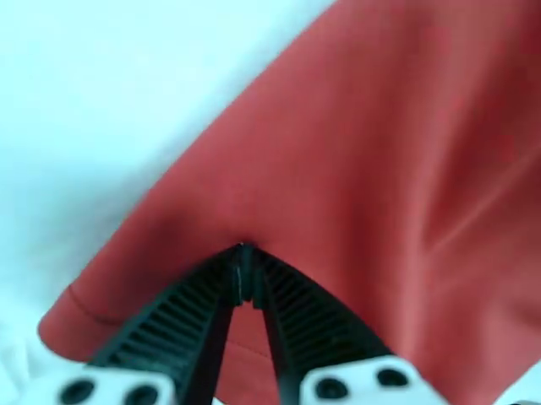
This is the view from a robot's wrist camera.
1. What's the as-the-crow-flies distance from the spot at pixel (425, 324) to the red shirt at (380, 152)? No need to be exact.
~87 millimetres.
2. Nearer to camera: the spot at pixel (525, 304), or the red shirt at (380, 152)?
The red shirt at (380, 152).
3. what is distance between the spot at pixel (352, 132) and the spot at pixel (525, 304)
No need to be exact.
~111 millimetres.
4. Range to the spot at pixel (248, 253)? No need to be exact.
~124 millimetres.
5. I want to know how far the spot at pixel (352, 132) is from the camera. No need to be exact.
~127 millimetres.
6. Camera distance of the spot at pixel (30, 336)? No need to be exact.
~144 millimetres.
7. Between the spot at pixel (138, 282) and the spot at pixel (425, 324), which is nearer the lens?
The spot at pixel (138, 282).
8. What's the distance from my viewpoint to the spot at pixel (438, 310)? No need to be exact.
~168 millimetres.
